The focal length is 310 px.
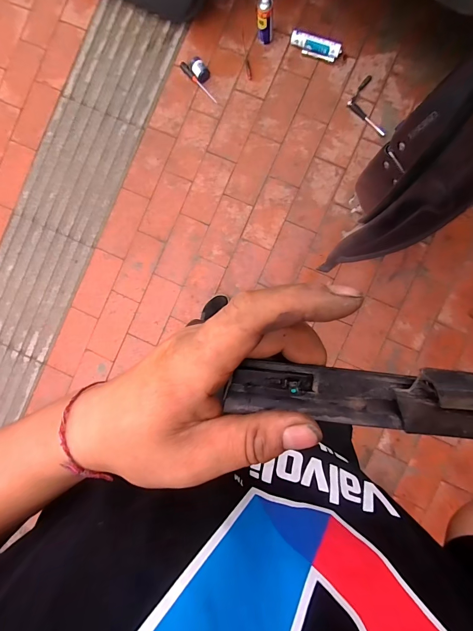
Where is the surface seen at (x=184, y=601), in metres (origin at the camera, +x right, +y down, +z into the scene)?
(-0.024, 0.131, 0.142)

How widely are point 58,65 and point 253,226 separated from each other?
121.2 cm

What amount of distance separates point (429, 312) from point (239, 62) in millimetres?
1389

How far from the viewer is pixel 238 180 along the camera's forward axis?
139.1 cm

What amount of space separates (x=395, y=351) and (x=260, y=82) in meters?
1.324

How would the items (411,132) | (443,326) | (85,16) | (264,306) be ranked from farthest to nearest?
(85,16)
(443,326)
(411,132)
(264,306)

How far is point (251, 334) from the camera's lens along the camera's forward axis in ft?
0.413

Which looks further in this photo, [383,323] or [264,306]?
[383,323]

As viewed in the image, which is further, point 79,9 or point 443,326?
point 79,9

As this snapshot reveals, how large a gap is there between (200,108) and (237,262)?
0.719 meters

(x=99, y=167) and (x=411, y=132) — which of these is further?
(x=99, y=167)

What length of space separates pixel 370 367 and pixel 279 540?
1279 mm

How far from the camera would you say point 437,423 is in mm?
150

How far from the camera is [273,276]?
1430 millimetres

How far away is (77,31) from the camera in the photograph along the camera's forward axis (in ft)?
4.831

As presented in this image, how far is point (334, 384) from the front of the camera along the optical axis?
15.2cm

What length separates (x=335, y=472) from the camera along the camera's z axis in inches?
9.97

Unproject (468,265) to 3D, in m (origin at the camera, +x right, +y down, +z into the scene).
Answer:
(0.985, -0.211, 1.318)

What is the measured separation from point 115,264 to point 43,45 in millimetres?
1113

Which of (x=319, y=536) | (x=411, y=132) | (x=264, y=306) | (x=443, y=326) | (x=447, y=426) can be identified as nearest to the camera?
(x=264, y=306)

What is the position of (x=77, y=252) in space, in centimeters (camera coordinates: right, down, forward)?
(-74.7, -29.6, 145.5)

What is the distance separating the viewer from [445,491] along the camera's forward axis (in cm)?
132.9

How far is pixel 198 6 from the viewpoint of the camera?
54.21 inches
